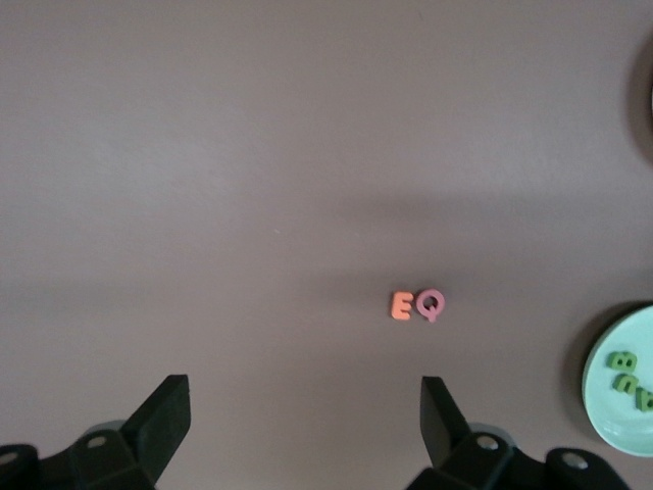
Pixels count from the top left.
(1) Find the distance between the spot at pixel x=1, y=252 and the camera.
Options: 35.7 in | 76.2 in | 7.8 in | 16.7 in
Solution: 16.7 in
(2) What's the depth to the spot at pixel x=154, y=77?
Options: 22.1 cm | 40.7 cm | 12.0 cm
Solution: 40.7 cm
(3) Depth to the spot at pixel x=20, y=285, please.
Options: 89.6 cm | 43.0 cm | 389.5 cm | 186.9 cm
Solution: 43.0 cm
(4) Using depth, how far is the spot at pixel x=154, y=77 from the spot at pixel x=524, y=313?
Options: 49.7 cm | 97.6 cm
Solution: 49.7 cm
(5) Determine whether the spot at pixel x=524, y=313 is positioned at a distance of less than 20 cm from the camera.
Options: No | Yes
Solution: No
